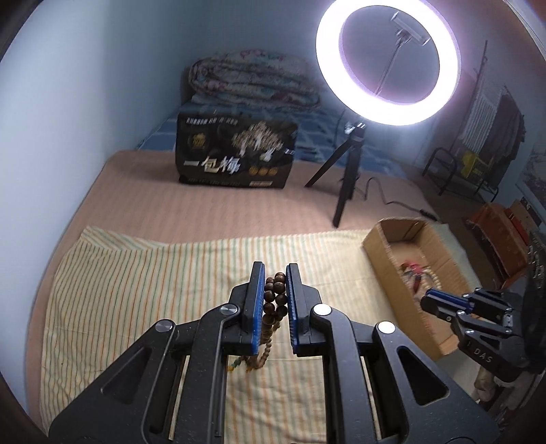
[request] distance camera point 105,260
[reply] 237 mm
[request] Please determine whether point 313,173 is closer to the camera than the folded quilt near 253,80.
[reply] yes
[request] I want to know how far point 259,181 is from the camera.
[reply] 432 mm
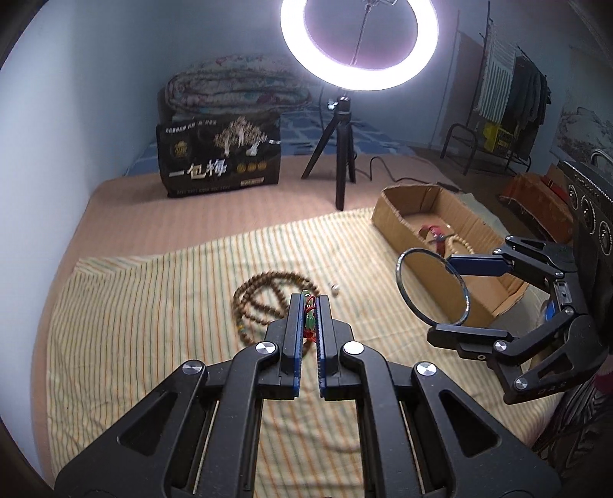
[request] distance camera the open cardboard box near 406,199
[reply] 394 mm
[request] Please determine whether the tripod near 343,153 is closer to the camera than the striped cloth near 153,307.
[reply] no
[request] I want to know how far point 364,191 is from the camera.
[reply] 484 mm
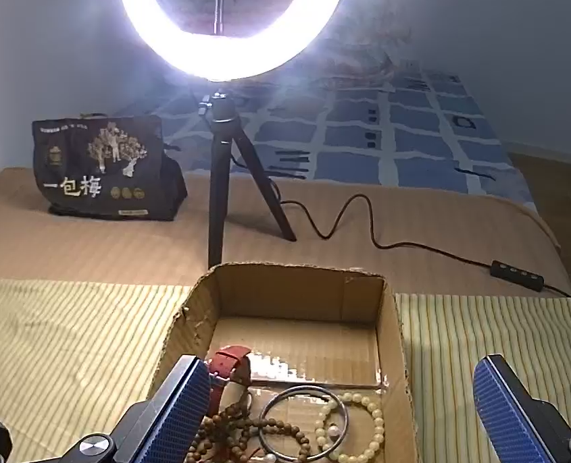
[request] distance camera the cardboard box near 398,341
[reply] 301 mm
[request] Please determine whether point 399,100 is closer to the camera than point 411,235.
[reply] no
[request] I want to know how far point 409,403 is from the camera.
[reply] 251 mm
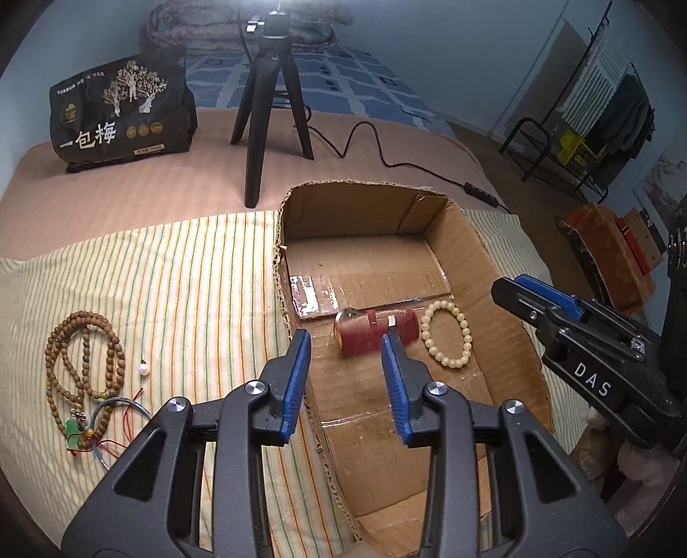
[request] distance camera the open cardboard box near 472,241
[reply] 225 mm
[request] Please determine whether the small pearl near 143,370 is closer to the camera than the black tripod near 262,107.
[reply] yes
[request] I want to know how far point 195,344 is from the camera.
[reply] 170 mm
